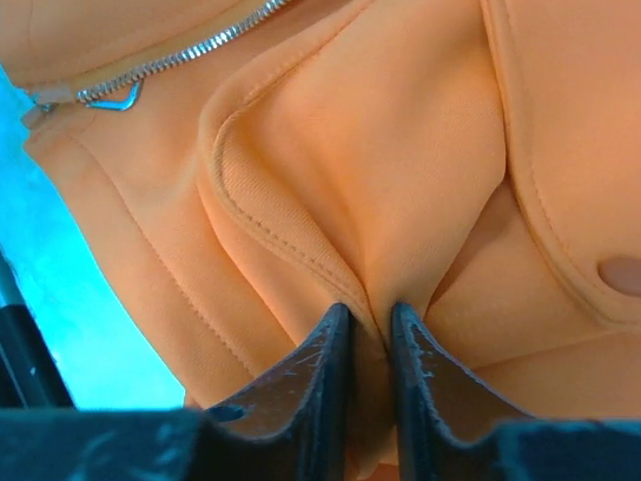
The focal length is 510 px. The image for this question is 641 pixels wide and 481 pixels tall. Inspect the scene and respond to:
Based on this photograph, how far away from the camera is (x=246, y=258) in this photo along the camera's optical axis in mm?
155

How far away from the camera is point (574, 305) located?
0.478 ft

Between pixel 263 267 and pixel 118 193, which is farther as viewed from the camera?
pixel 118 193

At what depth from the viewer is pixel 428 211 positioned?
0.467 ft

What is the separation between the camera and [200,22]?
18.2cm

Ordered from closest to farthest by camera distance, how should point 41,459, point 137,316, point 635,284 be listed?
point 41,459 → point 635,284 → point 137,316

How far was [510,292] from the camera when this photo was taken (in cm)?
14.9

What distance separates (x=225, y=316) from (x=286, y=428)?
10.0 centimetres

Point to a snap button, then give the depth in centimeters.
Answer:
(630, 276), 14.3 centimeters

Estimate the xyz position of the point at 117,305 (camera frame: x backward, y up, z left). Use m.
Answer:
(-0.189, -0.023, 0.071)

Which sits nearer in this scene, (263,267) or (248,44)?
(263,267)

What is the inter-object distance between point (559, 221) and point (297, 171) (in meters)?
0.082

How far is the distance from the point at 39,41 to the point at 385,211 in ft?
0.460

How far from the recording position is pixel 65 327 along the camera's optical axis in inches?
7.57

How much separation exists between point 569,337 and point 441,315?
4.0 centimetres

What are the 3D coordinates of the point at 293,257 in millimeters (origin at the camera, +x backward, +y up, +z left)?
(-144, -5, 7)

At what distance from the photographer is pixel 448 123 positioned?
0.148 meters

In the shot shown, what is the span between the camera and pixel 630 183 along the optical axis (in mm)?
148
